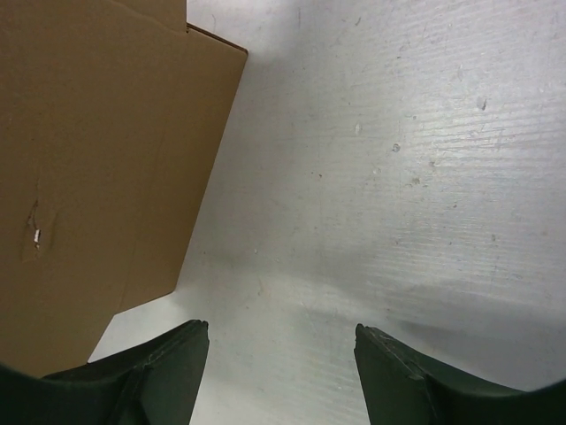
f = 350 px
pixel (x=72, y=23) distance to camera: 11.6 cm
distance from camera to pixel (x=430, y=210): 15.0 cm
farther object (pixel (x=121, y=91) | pixel (x=318, y=173)): pixel (x=318, y=173)
Euclidean pixel (x=121, y=91)–pixel (x=307, y=308): 14.0 cm
depth separation pixel (x=553, y=169) to pixel (x=307, y=308): 6.9 cm
pixel (x=64, y=176) distance from lens: 14.0 cm
